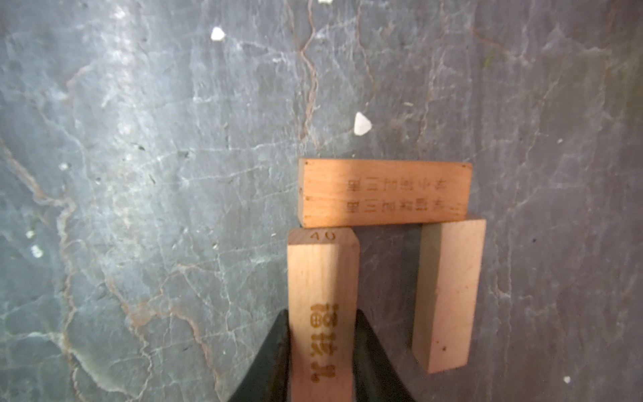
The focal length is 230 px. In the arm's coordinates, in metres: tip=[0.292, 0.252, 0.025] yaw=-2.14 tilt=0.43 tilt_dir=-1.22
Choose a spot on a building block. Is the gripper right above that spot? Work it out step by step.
Building block: pixel (321, 274)
Where the gripper would land: (319, 326)
Gap right in the picture ~ -0.003 m
Gap up in the picture ~ 0.028 m
Picture right, in the arm's axes = (cos(yaw), sin(yaw)) = (cos(-2.14), sin(-2.14)) = (-0.539, -0.842)
Picture up, in the arm's axes = (-sin(yaw), cos(yaw)) = (0.842, -0.539)
Move = gap right * picture right + gap up * picture up = -0.003 * (-0.539, -0.842) + 0.028 * (0.842, -0.539) = (0.025, -0.013) m
Target = tip + move = (0.292, 0.252) + (0.025, -0.013) = (0.317, 0.239) m
Distance to move = sqrt(0.025**2 + (-0.013)**2) = 0.028 m
Lined up (within 0.02 m)? 0.028 >= 0.02, so no
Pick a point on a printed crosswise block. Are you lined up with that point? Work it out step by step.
Printed crosswise block: pixel (383, 191)
Where the gripper would land: (319, 326)
Gap right in the picture ~ 0.026 m
Gap up in the picture ~ 0.052 m
Picture right, in the arm's axes = (cos(yaw), sin(yaw)) = (cos(-2.14), sin(-2.14)) = (-0.539, -0.842)
Picture up, in the arm's axes = (-sin(yaw), cos(yaw)) = (0.842, -0.539)
Move = gap right * picture right + gap up * picture up = 0.026 * (-0.539, -0.842) + 0.052 * (0.842, -0.539) = (0.030, -0.050) m
Target = tip + move = (0.292, 0.252) + (0.030, -0.050) = (0.322, 0.202) m
Distance to move = sqrt(0.030**2 + (-0.050)**2) = 0.058 m
Lined up (within 0.02 m)? 0.058 >= 0.02, so no
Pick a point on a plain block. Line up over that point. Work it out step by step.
Plain block: pixel (446, 295)
Where the gripper would land: (319, 326)
Gap right in the picture ~ 0.064 m
Gap up in the picture ~ 0.004 m
Picture right, in the arm's axes = (cos(yaw), sin(yaw)) = (cos(-2.14), sin(-2.14)) = (-0.539, -0.842)
Picture up, in the arm's axes = (-sin(yaw), cos(yaw)) = (0.842, -0.539)
Move = gap right * picture right + gap up * picture up = 0.064 * (-0.539, -0.842) + 0.004 * (0.842, -0.539) = (-0.031, -0.056) m
Target = tip + move = (0.292, 0.252) + (-0.031, -0.056) = (0.261, 0.196) m
Distance to move = sqrt((-0.031)**2 + (-0.056)**2) = 0.064 m
Lined up before the move (within 0.02 m)? 0.064 >= 0.02, so no
